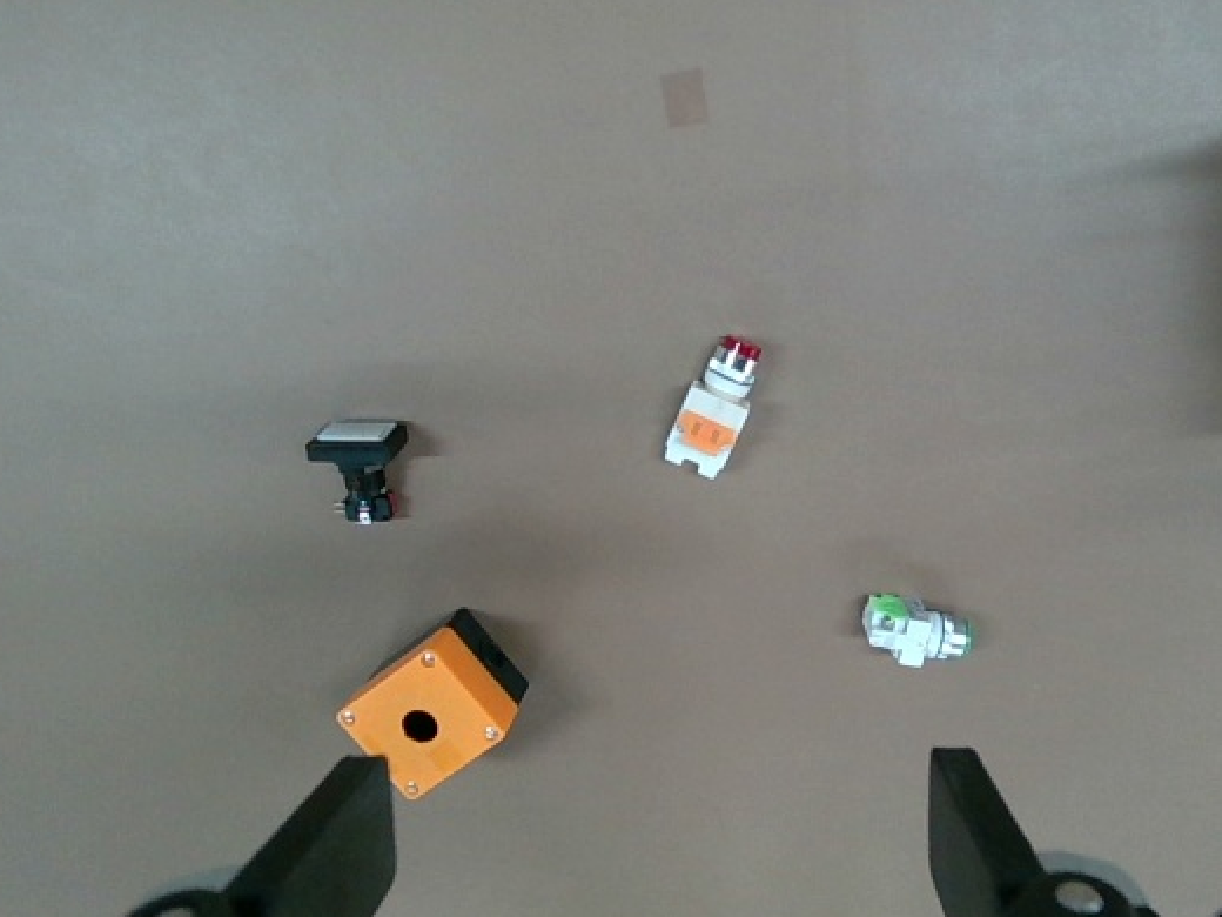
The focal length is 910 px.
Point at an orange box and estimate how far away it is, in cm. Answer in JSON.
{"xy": [438, 706], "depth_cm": 52.6}
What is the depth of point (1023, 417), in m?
0.556
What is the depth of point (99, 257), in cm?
54.7
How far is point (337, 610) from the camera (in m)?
0.595
